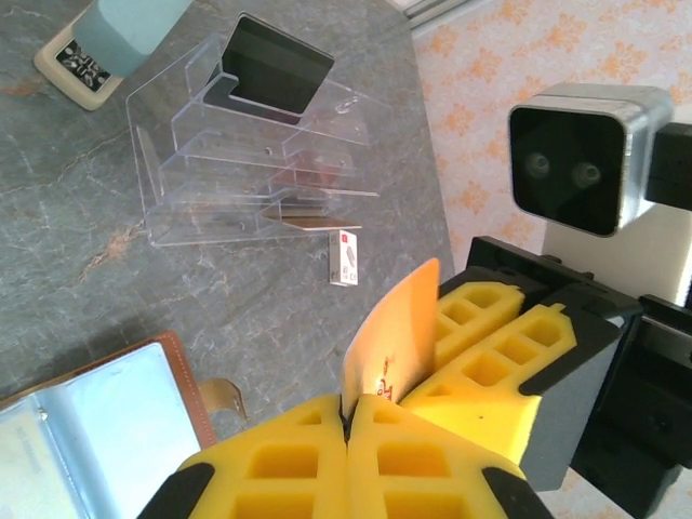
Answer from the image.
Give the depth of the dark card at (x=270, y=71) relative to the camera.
approx. 263 millimeters

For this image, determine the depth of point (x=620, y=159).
approx. 121 millimeters

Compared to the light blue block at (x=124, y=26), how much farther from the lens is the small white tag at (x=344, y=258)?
approx. 217 millimeters

